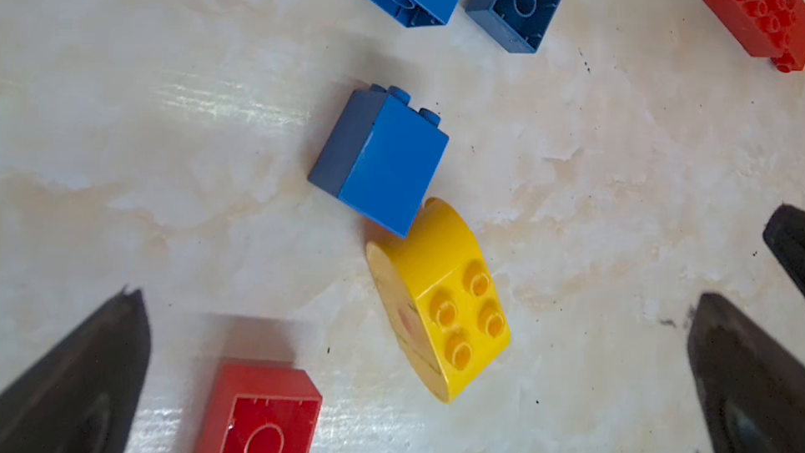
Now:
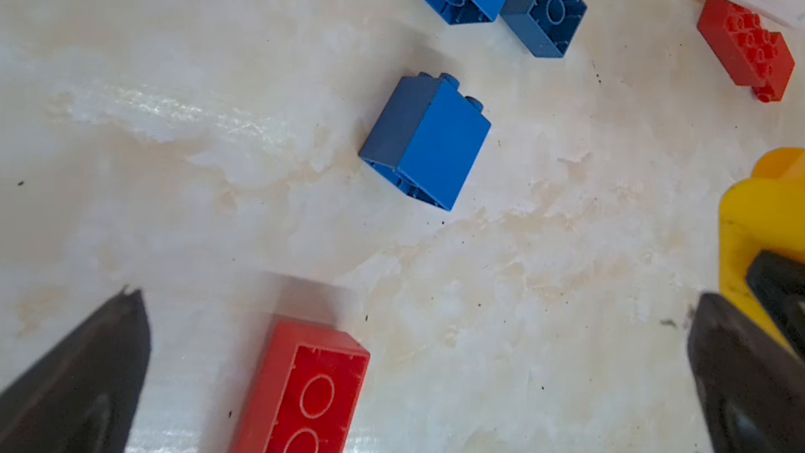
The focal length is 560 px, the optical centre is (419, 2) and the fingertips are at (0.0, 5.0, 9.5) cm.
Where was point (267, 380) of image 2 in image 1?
[211, 431]
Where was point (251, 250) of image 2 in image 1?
[189, 293]
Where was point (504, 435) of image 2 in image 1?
out of view
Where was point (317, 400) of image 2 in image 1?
[264, 451]
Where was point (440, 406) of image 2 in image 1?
[419, 433]
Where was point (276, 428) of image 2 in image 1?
out of view
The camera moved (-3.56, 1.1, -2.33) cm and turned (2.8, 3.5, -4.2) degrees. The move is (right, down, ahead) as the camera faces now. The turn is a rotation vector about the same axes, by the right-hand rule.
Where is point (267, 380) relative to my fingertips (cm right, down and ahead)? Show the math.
Match in image 1: (211, 431)
Lens distortion: small
With the camera's turn undone = (211, 431) rotated by (-2.8, -3.5, 4.2) degrees = (127, 470)
Shift in x = 127 - 267 = -140 px
Pixels from centre = 127 - 419 = -292 px
Depth = (focal length × move right - pixels from centre × move ahead) / shift = (560 × (-3.56) - (-292) × (-2.33)) / (-140) = (-1993.6 - 680.36) / (-140) = -2673.96 / (-140) = 19.1 cm
Right of the camera ≈ -5.2 cm
Down from the camera ≈ 12.1 cm
Offset = (right, down, depth) - fingertips = (-5.2, 12.1, 19.1) - (0.0, 5.0, 9.5) = (-5.2, 7.1, 9.6) cm
If I closed now, would that point be between the fingertips? no
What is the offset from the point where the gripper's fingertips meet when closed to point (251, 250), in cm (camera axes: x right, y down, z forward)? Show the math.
Match in image 1: (189, 293)
Lens distortion: small
With the camera's turn undone = (189, 293) rotated by (-2.8, -3.5, 4.2) degrees = (118, 318)
Shift in x = 118 - 251 = -133 px
Pixels from centre = 118 - 419 = -301 px
Depth = (focal length × move right - pixels from centre × move ahead) / shift = (560 × (-3.56) - (-301) × (-2.33)) / (-133) = (-1993.6 - 701.33) / (-133) = -2694.93 / (-133) = 20.3 cm
Right of the camera ≈ -6.0 cm
Down from the camera ≈ 8.4 cm
Offset = (right, down, depth) - fingertips = (-6.0, 8.4, 20.3) - (0.0, 5.0, 9.5) = (-6.0, 3.4, 10.8) cm
If I closed now, would that point be between the fingertips? no
